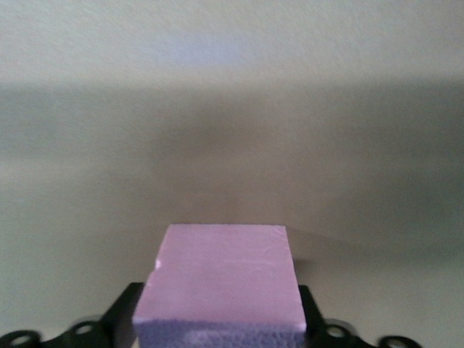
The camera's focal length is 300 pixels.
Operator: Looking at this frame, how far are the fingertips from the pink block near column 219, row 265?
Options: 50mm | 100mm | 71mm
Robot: 50mm
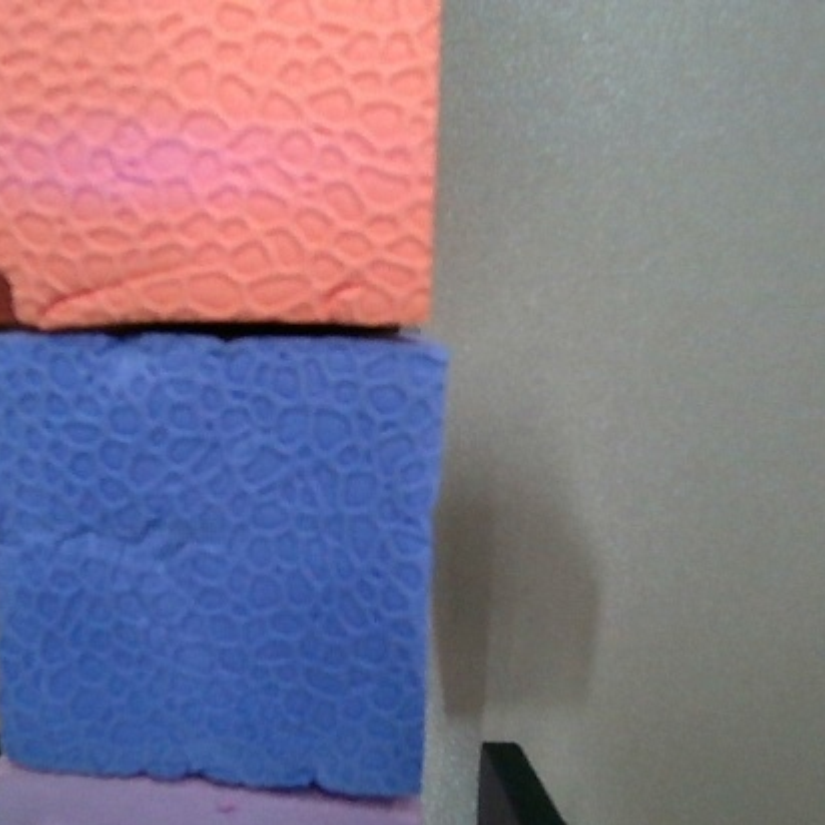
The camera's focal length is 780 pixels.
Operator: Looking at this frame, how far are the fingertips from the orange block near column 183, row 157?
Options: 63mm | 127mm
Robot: 127mm
